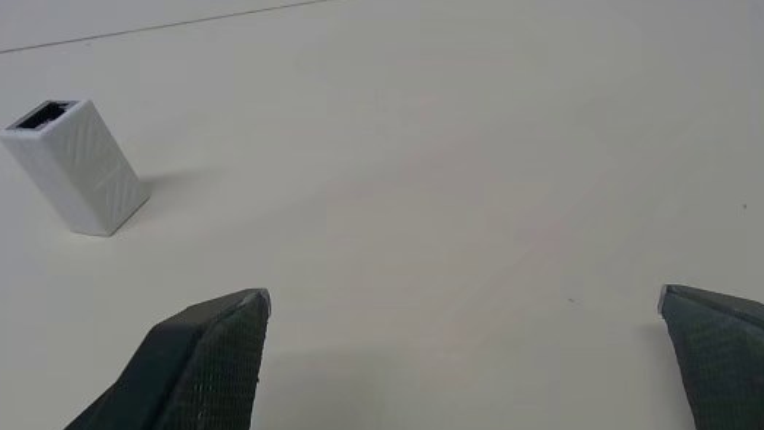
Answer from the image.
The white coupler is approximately 2.5 centimeters in width.
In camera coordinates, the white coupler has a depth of 15.5 centimeters.
